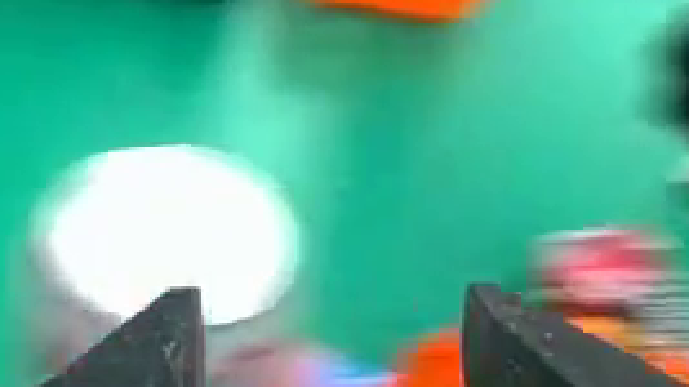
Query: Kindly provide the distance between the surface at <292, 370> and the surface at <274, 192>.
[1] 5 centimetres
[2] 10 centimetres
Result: [2]
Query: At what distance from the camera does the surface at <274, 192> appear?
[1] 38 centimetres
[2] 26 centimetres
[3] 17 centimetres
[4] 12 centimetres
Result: [1]
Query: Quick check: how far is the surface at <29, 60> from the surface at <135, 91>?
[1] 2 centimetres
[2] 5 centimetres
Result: [2]
